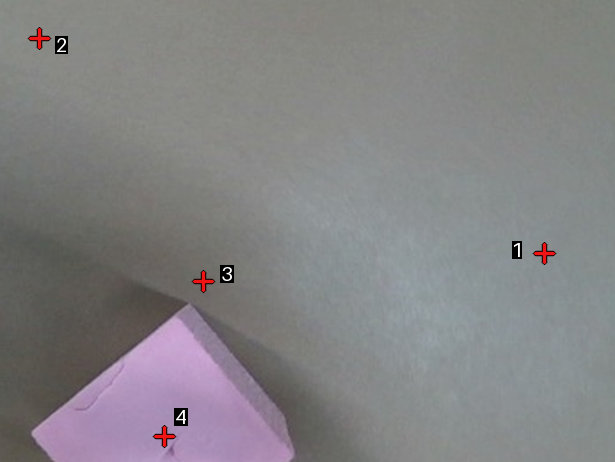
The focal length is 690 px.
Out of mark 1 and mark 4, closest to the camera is mark 4.
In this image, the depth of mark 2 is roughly 27.1 centimetres.
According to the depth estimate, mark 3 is 27.2 centimetres from the camera.
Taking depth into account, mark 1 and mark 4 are 16.5 centimetres apart.
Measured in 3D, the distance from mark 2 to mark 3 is 11.6 centimetres.
